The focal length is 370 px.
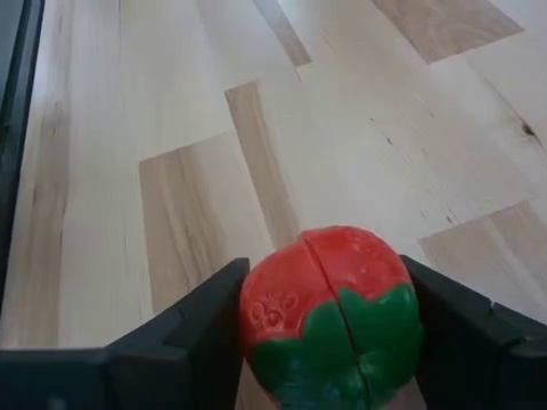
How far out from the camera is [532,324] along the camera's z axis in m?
0.063

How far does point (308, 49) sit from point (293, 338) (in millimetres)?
144

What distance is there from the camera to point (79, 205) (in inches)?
5.95

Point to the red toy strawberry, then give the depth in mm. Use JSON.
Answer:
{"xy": [332, 313], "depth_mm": 73}

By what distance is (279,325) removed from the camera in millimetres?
75

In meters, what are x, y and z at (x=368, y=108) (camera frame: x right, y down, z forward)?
(0.039, -0.039, 0.149)

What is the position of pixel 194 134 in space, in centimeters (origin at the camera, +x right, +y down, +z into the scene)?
(-3.4, -3.0, 16.0)

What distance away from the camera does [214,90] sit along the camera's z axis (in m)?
0.173

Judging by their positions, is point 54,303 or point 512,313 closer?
point 512,313

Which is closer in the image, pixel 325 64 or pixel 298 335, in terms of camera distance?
pixel 298 335

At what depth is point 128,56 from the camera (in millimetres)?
201

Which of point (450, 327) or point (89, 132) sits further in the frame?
point (89, 132)

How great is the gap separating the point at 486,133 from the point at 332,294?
0.098 meters

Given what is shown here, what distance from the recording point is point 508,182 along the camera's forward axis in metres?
0.120

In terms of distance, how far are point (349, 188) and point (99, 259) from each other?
0.307 ft

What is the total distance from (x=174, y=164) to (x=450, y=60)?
0.124 meters

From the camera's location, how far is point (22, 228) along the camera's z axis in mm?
150

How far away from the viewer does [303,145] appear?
145mm
